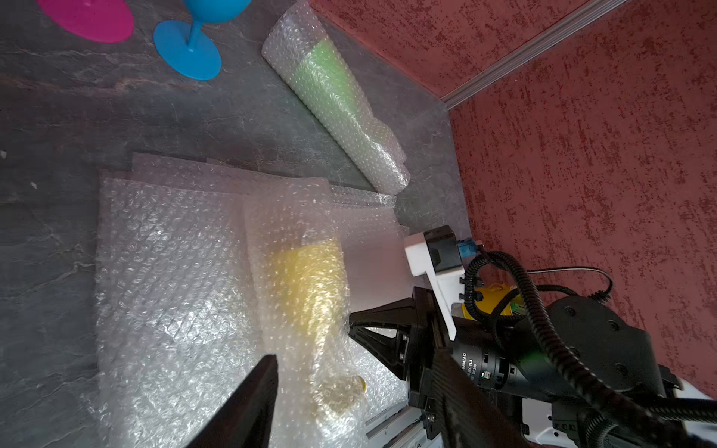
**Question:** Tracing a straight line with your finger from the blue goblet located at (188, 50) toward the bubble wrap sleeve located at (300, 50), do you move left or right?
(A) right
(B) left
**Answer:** A

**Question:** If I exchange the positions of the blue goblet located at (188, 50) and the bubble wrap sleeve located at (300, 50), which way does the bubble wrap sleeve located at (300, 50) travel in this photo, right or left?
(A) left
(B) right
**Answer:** A

